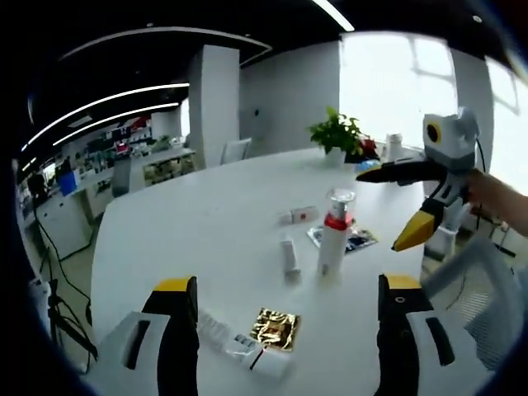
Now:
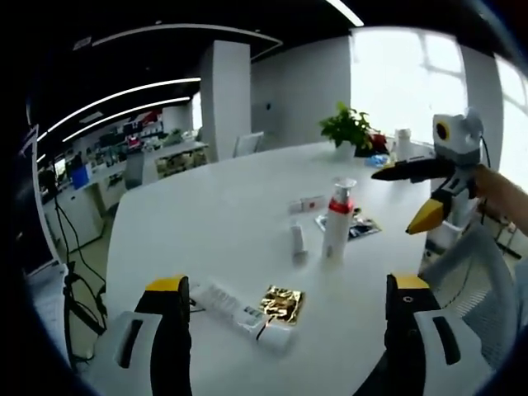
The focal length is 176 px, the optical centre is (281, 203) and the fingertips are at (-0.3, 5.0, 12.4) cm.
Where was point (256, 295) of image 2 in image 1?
[247, 320]
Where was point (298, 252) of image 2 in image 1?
[290, 270]
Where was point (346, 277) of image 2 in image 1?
[342, 297]
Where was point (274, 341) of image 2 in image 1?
[269, 371]
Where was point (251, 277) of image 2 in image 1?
[240, 299]
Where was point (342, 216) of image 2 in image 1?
[339, 233]
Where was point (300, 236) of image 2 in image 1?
[292, 252]
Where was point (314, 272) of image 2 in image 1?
[309, 292]
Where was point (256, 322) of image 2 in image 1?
[248, 351]
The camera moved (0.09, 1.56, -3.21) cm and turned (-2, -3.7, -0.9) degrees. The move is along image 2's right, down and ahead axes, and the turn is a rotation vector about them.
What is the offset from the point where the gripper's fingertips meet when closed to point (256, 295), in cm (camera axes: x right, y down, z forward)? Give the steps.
In image 1: (247, 320)
Lens distortion: too large to triangulate
Depth ≈ 26.3 cm
Right of the camera ≈ -4.2 cm
Down from the camera ≈ 15.5 cm
Offset = (right, down, depth) - fingertips = (-4.2, 15.5, 26.3) - (-0.3, 5.0, 12.4) = (-3.9, 10.5, 13.9) cm
Between the fingers? no
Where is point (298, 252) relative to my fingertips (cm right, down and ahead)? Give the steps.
In image 1: (290, 270)
Lens distortion: too large to triangulate
Depth ≈ 32.2 cm
Right of the camera ≈ 3.2 cm
Down from the camera ≈ 9.2 cm
Offset = (right, down, depth) - fingertips = (3.2, 9.2, 32.2) - (-0.3, 5.0, 12.4) = (3.5, 4.2, 19.8) cm
Between the fingers? no
